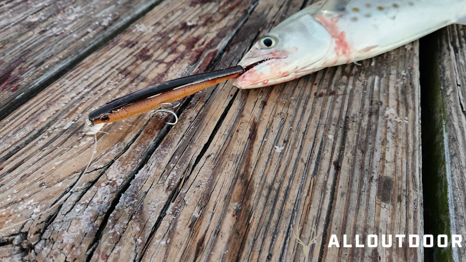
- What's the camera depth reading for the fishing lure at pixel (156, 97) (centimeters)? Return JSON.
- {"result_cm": 25}
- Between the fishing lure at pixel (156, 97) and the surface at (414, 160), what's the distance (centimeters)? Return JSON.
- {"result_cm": 18}
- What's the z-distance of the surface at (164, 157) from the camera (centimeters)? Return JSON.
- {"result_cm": 25}
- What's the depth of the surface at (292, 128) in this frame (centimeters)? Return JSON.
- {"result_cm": 27}
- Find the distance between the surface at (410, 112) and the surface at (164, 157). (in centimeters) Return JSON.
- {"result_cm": 18}
